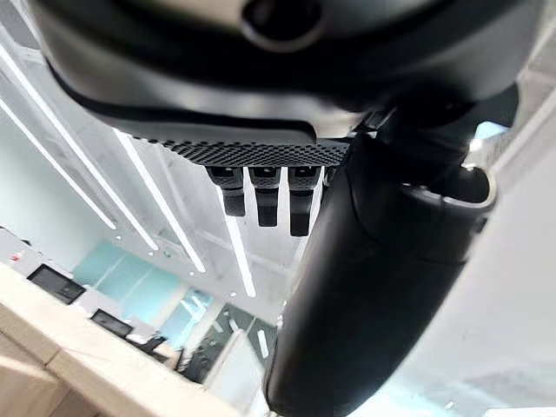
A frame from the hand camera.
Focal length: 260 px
which is nearer, the spot at pixel column 211, row 129 or the spot at pixel column 75, row 358
1) the spot at pixel column 211, row 129
2) the spot at pixel column 75, row 358

1

How far is the spot at pixel column 388, row 350 from the spot at pixel column 390, row 373? (in millimeters)

10 mm

Find which of the spot at pixel column 390, row 373 and the spot at pixel column 80, row 23 lies farther from the camera.
1) the spot at pixel column 390, row 373
2) the spot at pixel column 80, row 23

1

Depth estimate for the spot at pixel column 314, row 142, please.
1) 63 mm
2) 150 mm
3) 97 mm

1

90 mm — is the spot at pixel column 253, row 21 closer than that to the camera?
1) Yes
2) No

1

